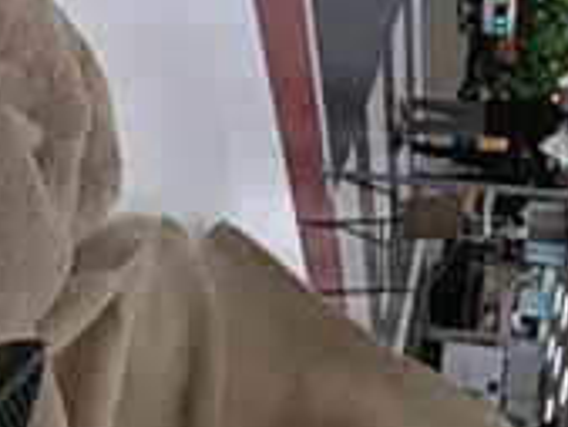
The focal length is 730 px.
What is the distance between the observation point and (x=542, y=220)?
912.6 centimetres

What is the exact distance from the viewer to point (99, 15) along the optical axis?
386 mm

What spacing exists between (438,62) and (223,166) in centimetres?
787.7

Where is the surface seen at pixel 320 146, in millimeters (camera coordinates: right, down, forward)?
(202, -363, 3867)

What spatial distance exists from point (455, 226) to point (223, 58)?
3.76 metres

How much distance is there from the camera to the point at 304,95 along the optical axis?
3.51 metres

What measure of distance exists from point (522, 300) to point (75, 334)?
957.5cm

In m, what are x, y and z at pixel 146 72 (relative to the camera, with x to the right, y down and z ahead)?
(-0.082, -0.085, 0.438)

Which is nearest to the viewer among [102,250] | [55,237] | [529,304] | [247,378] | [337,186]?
[55,237]

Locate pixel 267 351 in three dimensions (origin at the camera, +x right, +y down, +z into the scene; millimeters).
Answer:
(-10, 90, 492)

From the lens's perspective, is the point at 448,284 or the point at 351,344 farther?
the point at 448,284

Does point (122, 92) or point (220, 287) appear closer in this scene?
point (122, 92)

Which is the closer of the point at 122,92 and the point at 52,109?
the point at 52,109

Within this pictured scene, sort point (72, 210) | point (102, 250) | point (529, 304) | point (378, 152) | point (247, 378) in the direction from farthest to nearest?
point (529, 304)
point (378, 152)
point (247, 378)
point (102, 250)
point (72, 210)

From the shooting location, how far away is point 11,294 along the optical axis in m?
0.28

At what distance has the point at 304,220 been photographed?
3715 mm

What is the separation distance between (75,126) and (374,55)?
475.7 centimetres

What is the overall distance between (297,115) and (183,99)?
296.1cm

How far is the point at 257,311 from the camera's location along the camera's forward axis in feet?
1.65

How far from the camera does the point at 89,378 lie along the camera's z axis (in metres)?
0.37

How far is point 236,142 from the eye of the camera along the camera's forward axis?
58.5cm

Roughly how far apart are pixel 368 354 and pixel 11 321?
0.27 metres

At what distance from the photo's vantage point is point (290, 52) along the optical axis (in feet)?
10.68
